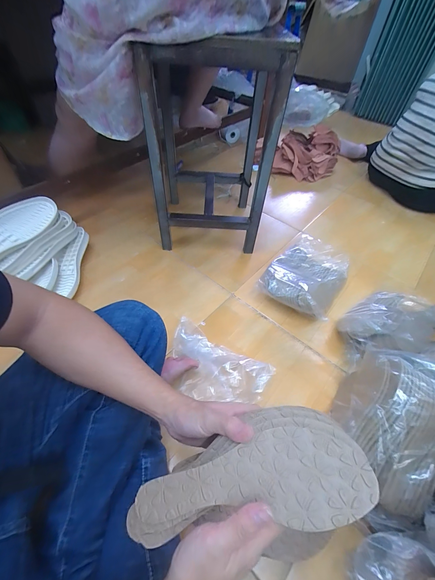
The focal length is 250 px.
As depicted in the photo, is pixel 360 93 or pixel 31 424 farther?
pixel 360 93

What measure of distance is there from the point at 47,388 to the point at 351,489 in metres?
0.376

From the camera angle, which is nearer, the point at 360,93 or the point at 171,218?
the point at 171,218

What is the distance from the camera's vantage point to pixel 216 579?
0.692 ft

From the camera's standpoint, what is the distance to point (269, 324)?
0.669 metres

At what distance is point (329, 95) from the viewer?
6.285 ft

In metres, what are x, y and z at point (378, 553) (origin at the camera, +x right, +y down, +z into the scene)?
(0.194, 0.318, 0.305)

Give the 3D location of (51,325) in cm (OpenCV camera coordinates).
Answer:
(-19.7, 4.2, 30.1)

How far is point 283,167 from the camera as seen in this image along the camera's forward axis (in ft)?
3.758

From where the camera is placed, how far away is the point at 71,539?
322mm

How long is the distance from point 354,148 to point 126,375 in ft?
5.020

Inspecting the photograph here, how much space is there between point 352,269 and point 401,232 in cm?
31.0

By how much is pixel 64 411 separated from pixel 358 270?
2.774 feet

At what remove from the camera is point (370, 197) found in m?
1.096

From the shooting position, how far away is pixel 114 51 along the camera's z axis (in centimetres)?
46.2

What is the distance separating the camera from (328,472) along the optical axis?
9.47 inches

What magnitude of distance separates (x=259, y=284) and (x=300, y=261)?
0.182 meters

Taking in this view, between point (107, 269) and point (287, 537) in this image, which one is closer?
point (287, 537)

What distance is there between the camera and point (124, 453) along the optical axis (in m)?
0.371

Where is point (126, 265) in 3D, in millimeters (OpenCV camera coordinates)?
(-278, -76, 778)

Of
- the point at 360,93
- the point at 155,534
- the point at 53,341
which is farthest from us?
the point at 360,93

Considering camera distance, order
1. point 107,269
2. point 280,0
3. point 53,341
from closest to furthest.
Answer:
point 53,341, point 280,0, point 107,269

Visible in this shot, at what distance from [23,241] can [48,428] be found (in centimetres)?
50.0
